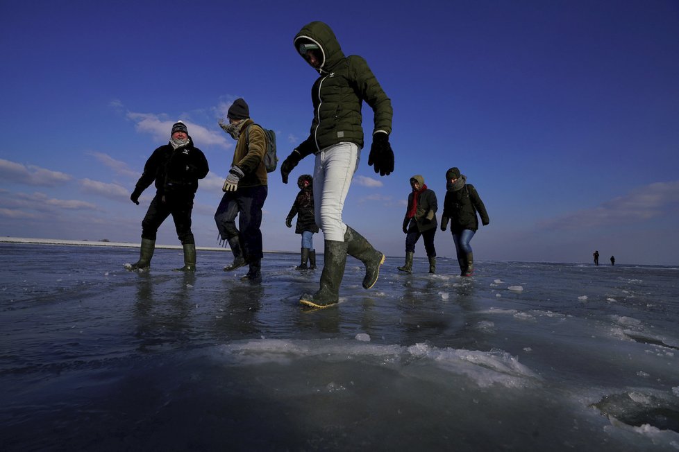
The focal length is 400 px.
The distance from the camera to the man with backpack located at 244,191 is 3.7 m.
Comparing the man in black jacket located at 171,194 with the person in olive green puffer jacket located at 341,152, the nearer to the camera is the person in olive green puffer jacket.
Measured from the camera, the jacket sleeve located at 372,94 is 2.4 m away.
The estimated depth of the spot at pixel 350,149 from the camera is 2.4 m.
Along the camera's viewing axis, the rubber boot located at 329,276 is 2.3 m out.
